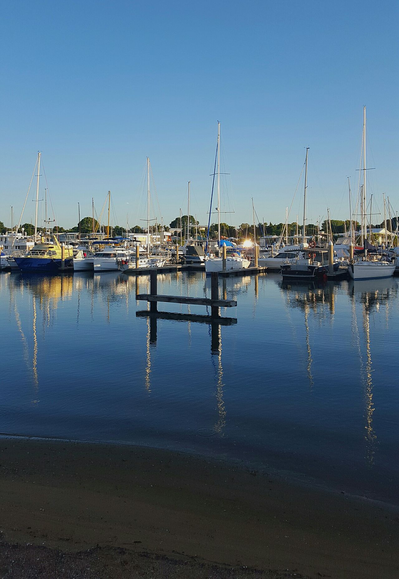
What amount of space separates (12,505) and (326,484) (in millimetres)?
4964

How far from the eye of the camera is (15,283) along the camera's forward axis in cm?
5169

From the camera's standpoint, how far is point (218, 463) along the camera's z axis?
8750 mm

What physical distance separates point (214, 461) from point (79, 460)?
8.06ft

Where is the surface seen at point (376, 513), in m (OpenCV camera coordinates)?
(2.62, 3.31, 7.14)

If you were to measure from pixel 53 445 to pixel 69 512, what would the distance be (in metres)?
2.65

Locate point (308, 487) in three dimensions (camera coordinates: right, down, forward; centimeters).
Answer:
(180, 326, 796)

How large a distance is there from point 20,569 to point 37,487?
216 cm

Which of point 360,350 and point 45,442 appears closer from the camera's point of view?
point 45,442

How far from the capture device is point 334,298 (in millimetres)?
36969

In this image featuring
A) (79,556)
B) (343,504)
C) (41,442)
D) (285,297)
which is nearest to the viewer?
(79,556)

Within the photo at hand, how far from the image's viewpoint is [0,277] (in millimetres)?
62375

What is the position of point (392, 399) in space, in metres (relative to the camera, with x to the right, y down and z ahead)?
(5.11, 2.91, 12.73)

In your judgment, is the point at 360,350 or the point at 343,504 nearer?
the point at 343,504

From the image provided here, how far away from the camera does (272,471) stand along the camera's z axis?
27.9 ft

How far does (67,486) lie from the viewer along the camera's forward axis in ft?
25.3

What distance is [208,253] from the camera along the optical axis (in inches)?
2854

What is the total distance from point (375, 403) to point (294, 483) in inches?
208

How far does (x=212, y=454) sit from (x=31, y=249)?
67.6 meters

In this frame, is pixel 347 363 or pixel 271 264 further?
pixel 271 264

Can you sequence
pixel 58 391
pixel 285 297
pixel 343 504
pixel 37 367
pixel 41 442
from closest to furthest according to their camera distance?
1. pixel 343 504
2. pixel 41 442
3. pixel 58 391
4. pixel 37 367
5. pixel 285 297

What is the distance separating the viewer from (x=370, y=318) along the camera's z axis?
26844 mm

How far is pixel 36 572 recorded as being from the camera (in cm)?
548
